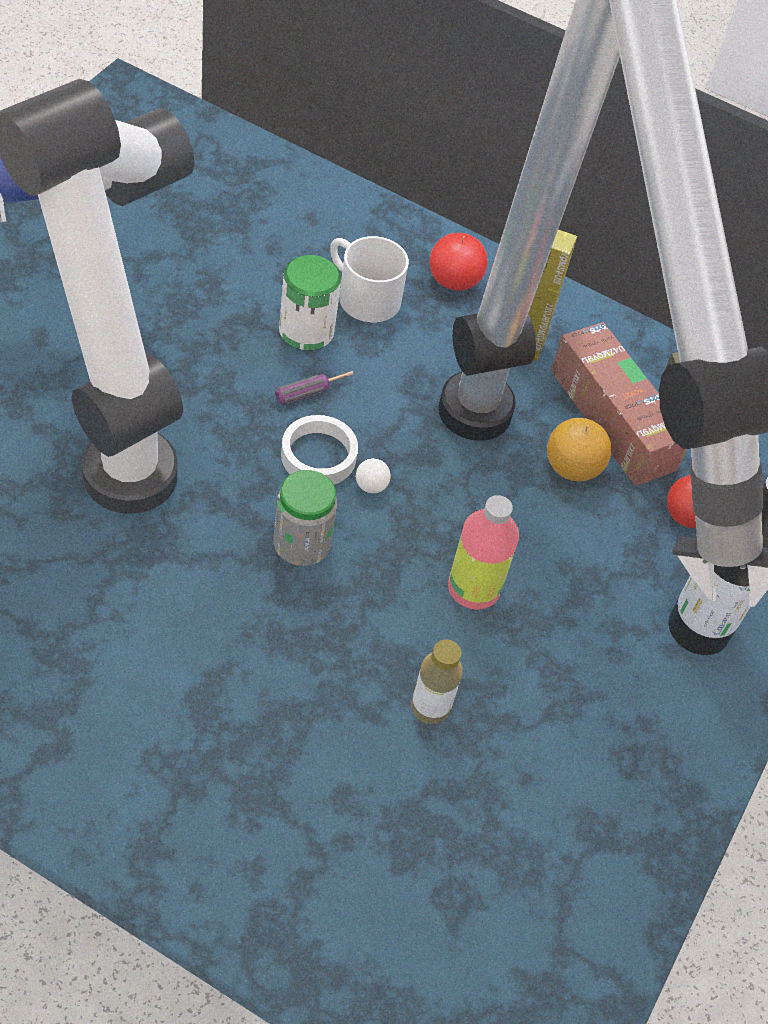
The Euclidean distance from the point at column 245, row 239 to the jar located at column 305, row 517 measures 2 ft.
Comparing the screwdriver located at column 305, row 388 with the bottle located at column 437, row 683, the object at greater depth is the screwdriver.
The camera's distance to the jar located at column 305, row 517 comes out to 5 ft.
